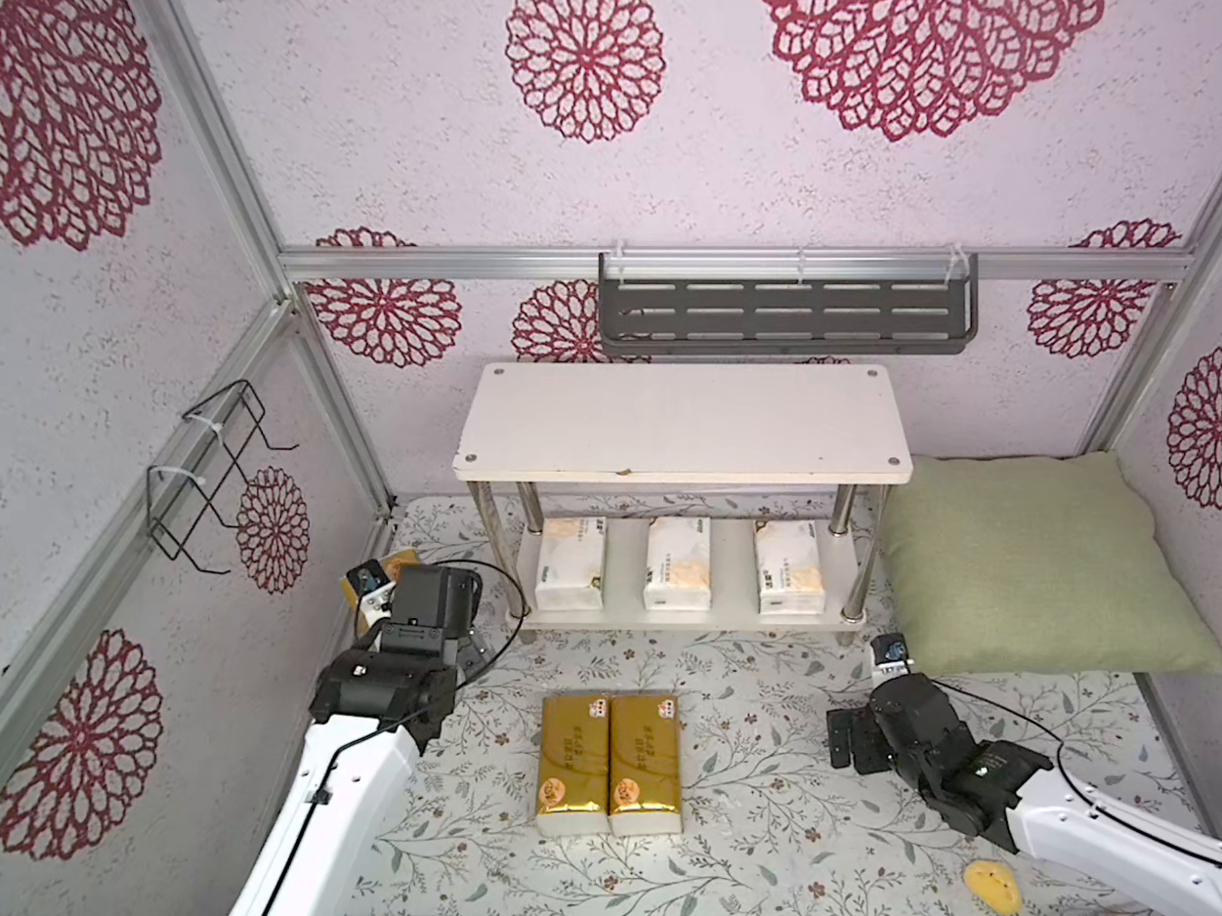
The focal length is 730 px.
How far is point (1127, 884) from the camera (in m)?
0.521
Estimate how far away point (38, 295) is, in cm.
62.5
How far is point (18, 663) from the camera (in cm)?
59.6
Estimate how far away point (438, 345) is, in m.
1.055
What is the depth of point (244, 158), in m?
0.855
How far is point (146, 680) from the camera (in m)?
0.752
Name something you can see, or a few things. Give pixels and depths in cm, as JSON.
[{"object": "yellow sponge", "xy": [996, 884], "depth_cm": 82.0}, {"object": "white two-tier shelf", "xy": [640, 497], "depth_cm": 124.9}, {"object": "green cushion", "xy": [1000, 565], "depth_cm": 98.2}]
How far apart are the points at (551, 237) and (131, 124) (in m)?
0.435
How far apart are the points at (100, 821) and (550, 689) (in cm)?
48.8
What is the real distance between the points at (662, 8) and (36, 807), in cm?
95.7
